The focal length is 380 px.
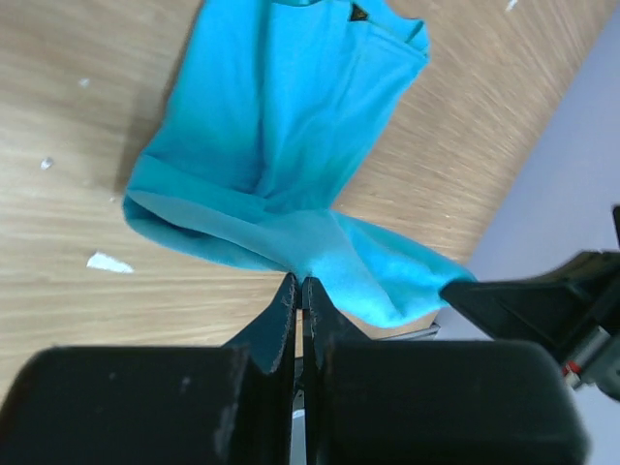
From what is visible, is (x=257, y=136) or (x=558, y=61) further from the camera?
(x=558, y=61)

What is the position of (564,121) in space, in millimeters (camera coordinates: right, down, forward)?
(451, -201, 669)

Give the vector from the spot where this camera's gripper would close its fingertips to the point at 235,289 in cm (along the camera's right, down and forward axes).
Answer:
(-7.2, 3.6, 23.0)

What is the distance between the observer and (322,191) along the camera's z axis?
372 mm

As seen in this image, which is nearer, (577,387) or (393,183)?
(577,387)

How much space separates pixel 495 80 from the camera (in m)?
0.49

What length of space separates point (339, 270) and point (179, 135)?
0.513ft

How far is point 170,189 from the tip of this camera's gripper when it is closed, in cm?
15.9

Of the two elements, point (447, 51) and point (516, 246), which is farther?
point (516, 246)

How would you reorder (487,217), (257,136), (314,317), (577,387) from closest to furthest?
1. (314,317)
2. (577,387)
3. (257,136)
4. (487,217)

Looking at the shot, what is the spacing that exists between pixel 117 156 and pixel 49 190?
45mm

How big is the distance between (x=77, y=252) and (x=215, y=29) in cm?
17.9

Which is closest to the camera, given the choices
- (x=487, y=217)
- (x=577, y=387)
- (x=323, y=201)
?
(x=577, y=387)

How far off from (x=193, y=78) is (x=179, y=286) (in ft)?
0.57

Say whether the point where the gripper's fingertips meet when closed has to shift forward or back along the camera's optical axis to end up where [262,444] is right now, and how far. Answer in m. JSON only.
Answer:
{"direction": "back", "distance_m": 0.097}

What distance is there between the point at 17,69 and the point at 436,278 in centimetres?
28.0

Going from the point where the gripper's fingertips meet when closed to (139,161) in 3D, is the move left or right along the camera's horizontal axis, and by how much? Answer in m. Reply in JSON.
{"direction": "left", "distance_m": 0.112}

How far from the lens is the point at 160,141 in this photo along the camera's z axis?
25.9 centimetres

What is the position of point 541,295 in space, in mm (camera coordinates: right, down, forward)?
(162, 43, 265)

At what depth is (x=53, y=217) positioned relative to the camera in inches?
9.56

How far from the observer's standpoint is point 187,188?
27.5 centimetres

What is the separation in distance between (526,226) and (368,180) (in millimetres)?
438

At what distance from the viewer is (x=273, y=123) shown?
0.985 feet

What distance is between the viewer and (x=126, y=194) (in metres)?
0.25

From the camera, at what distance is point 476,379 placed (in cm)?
3.3

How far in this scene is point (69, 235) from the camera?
255 millimetres

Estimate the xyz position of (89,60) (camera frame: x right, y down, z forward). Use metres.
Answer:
(-0.127, -0.100, 0.215)
